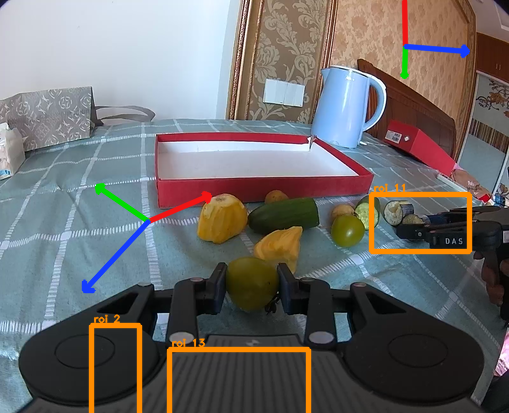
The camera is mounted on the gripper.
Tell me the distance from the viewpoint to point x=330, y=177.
29.6 cm
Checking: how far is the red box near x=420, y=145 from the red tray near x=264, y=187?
72.7 cm
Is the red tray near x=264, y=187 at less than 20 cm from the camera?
No
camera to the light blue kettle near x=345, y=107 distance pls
57.9 cm
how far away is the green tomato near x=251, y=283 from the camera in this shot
12.5 cm
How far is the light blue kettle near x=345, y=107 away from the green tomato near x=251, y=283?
61.8 cm
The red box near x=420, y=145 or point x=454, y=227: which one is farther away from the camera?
The red box near x=420, y=145
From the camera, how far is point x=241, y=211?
21.0 cm
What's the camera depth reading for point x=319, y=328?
6.4 cm
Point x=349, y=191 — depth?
33.0 cm
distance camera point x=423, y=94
125.5 cm
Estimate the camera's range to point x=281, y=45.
68.9 cm
